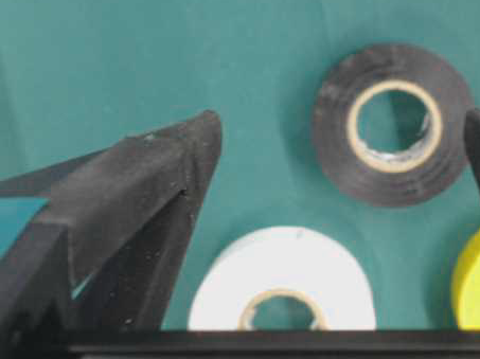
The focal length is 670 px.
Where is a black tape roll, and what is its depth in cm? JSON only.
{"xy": [394, 179], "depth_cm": 27.5}
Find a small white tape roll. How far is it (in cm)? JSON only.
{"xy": [298, 263], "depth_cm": 27.9}
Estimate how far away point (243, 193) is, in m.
0.295
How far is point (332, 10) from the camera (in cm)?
28.7
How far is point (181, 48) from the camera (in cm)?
28.9
